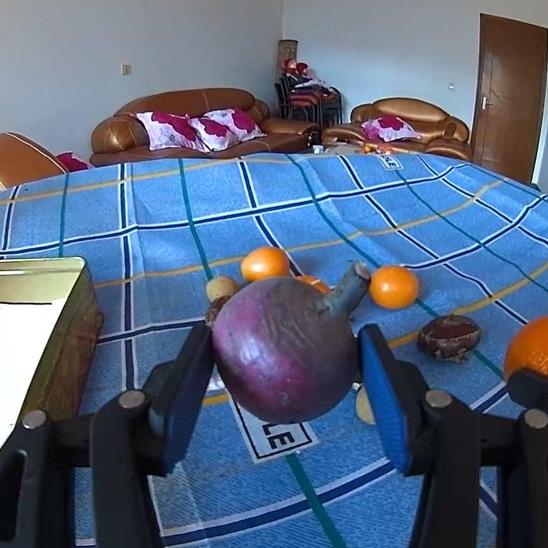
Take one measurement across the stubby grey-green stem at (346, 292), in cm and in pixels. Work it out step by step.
Actual size ≈ 1.9 cm
Endpoints: (329, 315), (366, 267)
Size in the image = √((366 - 329)² + (315 - 267)²) = 61 px
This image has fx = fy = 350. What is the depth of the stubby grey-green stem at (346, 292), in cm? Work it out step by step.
Depth = focal length · actual size / size in the image = 350 · 1.9 / 61 = 10.9 cm
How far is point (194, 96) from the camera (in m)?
2.890
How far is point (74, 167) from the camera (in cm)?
162.7
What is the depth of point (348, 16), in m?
3.649
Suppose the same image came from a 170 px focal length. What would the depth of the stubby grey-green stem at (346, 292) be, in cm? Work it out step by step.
Depth = focal length · actual size / size in the image = 170 · 1.9 / 61 = 5.3 cm
